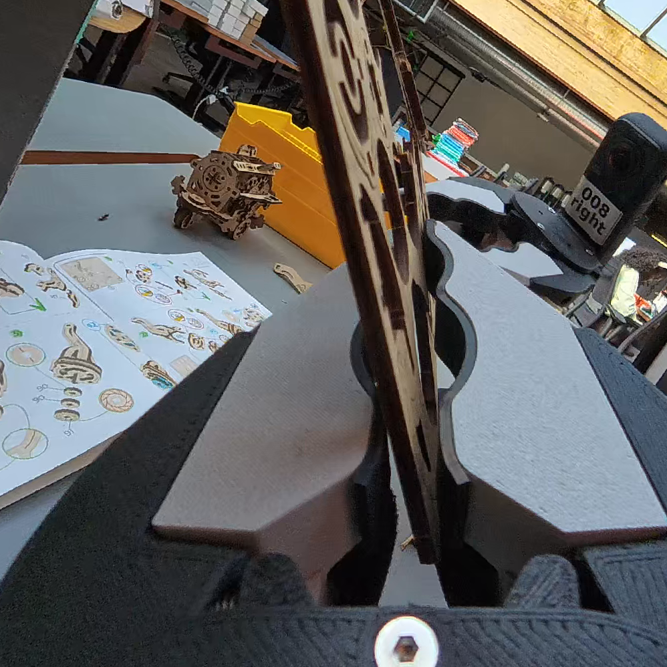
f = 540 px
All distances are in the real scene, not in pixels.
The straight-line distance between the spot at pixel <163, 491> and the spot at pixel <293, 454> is 17 mm.
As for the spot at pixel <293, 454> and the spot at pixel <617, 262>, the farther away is the spot at pixel <617, 262>.
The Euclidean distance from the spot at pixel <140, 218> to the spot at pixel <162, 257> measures 61 mm.
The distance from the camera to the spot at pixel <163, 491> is 76 mm.
